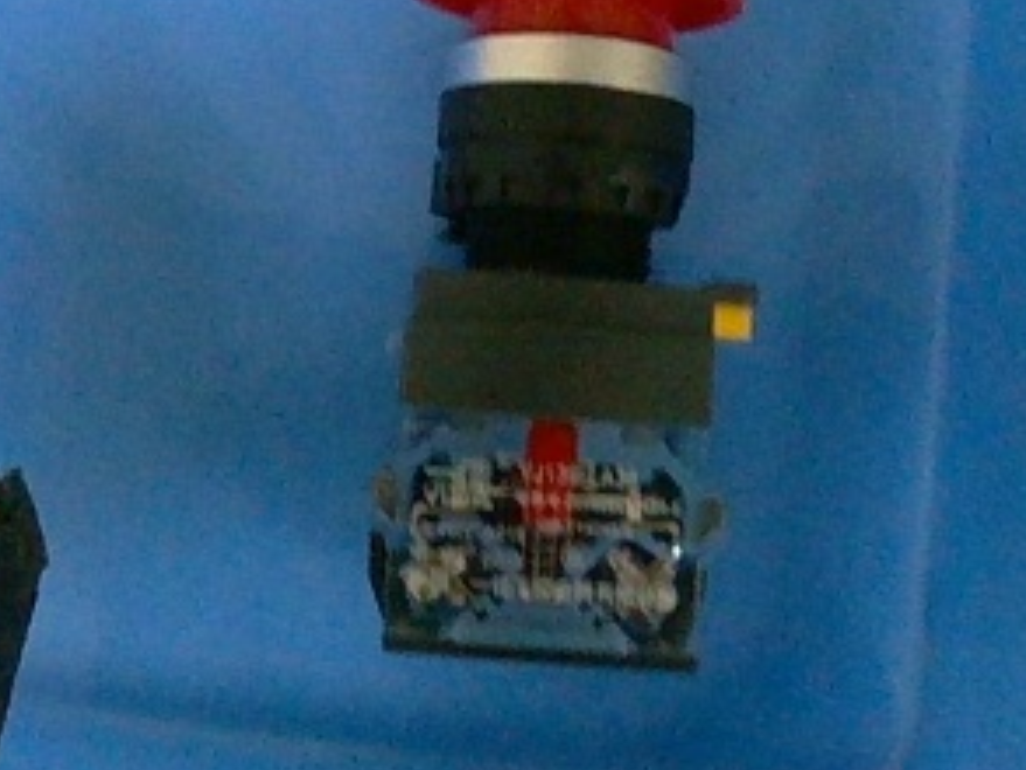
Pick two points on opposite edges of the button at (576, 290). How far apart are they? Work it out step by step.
Physical size ~ 3.6 cm
Edges: (420, 279), (755, 304)
Size in the image = sqrt((755 - 420)**2 + (304 - 279)**2) = 336 px
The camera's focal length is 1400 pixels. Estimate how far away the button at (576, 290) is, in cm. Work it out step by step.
Depth = focal length * physical size / size in the image = 1400 * 3.6 / 336 = 15.0 cm
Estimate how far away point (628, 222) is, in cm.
14.9
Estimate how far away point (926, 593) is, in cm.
16.8
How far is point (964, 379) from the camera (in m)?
0.17
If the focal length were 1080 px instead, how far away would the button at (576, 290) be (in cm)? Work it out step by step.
Depth = focal length * physical size / size in the image = 1080 * 3.6 / 336 = 11.6 cm
